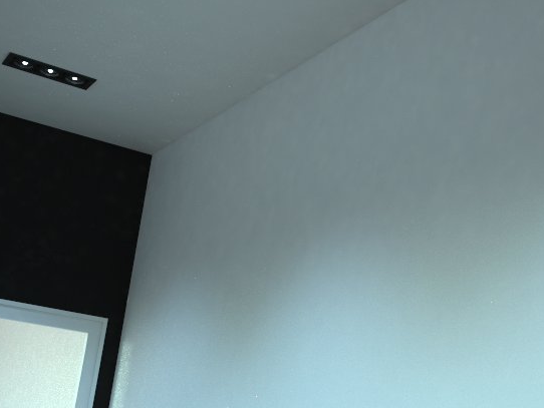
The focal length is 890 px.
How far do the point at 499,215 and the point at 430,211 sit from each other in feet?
1.67

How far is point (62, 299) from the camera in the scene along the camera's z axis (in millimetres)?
7625

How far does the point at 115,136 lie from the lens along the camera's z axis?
7907 mm

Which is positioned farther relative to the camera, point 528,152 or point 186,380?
point 186,380

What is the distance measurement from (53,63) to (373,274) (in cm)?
315

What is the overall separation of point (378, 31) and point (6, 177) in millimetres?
3803

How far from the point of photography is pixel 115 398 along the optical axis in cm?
755

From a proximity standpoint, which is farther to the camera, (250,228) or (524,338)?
(250,228)

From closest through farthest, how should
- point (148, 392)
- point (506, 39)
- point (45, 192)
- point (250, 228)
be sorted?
point (506, 39), point (250, 228), point (148, 392), point (45, 192)

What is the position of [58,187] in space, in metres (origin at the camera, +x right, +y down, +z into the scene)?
(-1.84, -0.14, 7.78)

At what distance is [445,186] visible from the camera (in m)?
4.29

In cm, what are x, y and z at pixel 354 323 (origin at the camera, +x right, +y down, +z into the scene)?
(44, 63, 470)

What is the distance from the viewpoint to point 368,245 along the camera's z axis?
187 inches

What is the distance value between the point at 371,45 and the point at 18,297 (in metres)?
3.87

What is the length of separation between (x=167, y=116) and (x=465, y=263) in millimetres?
3809

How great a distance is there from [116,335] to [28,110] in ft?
6.75

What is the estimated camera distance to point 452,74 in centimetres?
446

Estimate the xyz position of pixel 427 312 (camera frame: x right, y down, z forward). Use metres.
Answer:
(0.73, 0.51, 4.19)

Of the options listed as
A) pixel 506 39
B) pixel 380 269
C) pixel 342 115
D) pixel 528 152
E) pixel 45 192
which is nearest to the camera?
pixel 528 152

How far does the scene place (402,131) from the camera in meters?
4.73

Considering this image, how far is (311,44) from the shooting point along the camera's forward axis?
570 cm

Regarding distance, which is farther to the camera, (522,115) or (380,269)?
(380,269)

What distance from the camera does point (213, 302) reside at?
6320mm
